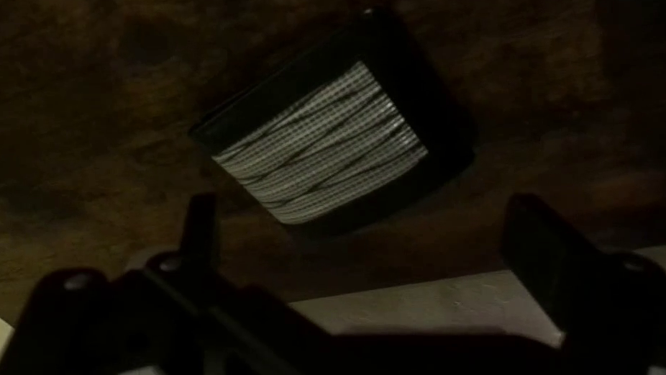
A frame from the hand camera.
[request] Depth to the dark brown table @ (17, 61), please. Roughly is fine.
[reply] 27 centimetres
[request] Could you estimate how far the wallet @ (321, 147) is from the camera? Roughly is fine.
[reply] 25 centimetres
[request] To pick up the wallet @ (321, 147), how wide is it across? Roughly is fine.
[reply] 11 centimetres
